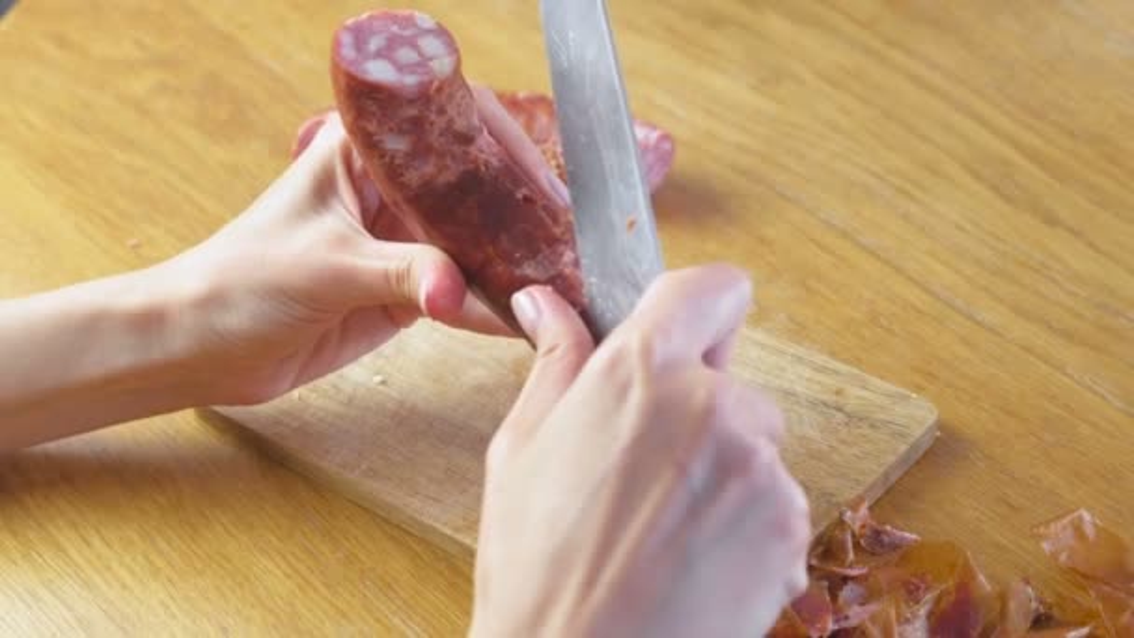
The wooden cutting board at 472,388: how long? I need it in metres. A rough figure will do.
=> ~0.3 meters.
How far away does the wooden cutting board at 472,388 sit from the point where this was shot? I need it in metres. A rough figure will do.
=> ~1.3 meters.
